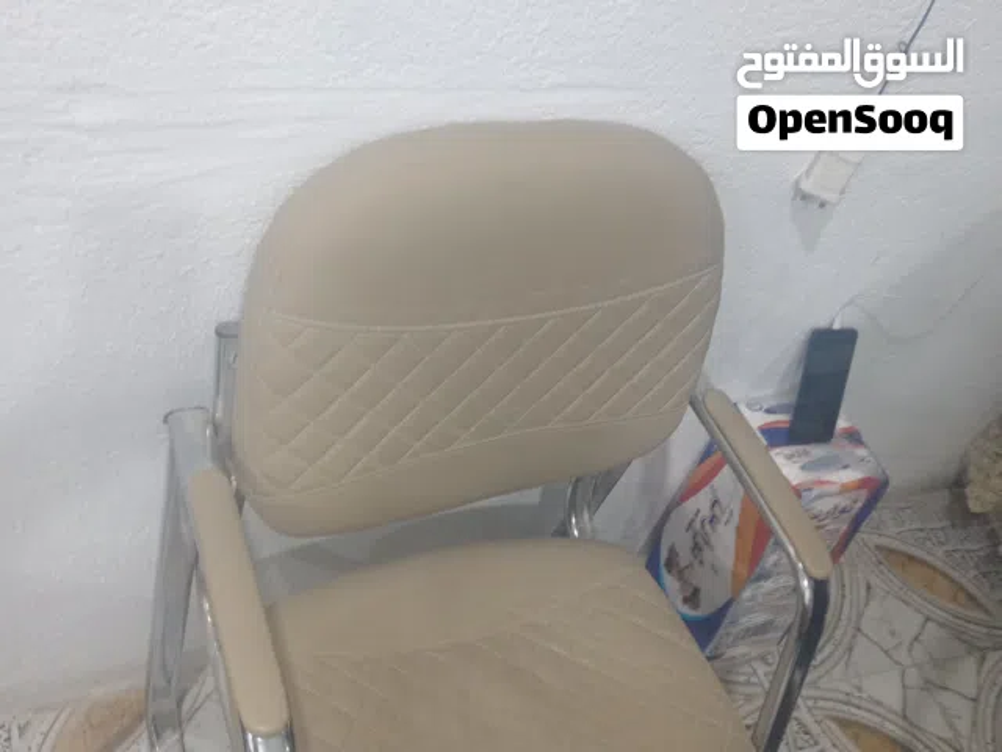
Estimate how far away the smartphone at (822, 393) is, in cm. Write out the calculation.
Opposite edges: (833, 328), (809, 444)
Real size parallel to the image plane ≈ 15.5 cm
Size in pixels = √((833 - 809)² + (444 - 328)²) = 118 px
Focal length ≈ 1040 px
Distance = focal length · real size / size in pixels = 1040 · 15.5 / 118 = 136.6 cm
